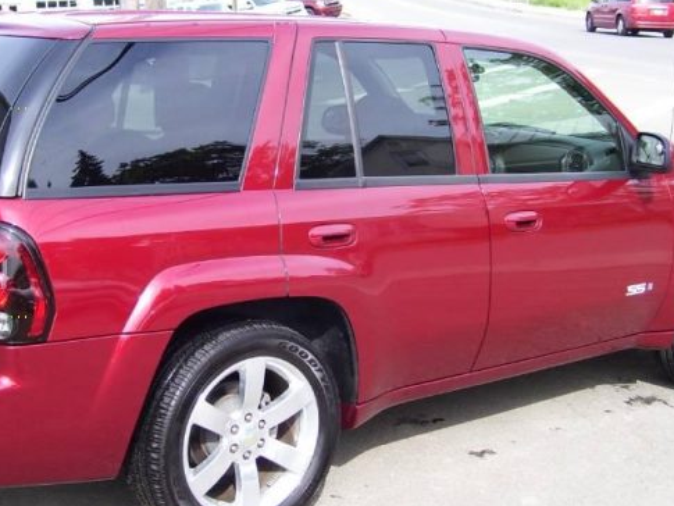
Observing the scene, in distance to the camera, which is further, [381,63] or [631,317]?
[631,317]

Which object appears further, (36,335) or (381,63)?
(381,63)

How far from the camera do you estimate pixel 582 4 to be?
67.7m

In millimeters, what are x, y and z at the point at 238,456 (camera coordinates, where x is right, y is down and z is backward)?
(-359, 741, -3735)

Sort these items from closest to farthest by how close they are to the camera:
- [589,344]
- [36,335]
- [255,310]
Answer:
[36,335] < [255,310] < [589,344]

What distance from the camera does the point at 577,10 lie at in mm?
62521

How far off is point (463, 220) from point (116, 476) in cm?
171

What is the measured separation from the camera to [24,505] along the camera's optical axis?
3.99 metres

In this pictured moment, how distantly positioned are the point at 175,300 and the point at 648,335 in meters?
2.69

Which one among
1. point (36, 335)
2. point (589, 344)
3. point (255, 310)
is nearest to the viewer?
point (36, 335)

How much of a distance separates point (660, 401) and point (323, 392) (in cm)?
222

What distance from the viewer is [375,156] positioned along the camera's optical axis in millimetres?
4072

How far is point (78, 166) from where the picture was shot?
3.36m

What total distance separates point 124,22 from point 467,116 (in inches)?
60.1

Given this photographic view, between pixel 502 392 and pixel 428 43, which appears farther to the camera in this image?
pixel 502 392

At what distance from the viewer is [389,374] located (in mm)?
4147

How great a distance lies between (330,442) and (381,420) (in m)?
1.10

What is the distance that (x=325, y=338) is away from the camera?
4.01 m

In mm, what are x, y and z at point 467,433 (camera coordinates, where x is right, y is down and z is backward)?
(605, 836, -4821)

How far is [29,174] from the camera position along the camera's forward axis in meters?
3.25

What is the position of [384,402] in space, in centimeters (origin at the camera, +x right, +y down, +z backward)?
(19, 61, -422)

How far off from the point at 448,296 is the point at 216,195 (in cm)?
113

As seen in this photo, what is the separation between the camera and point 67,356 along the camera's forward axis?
10.7ft
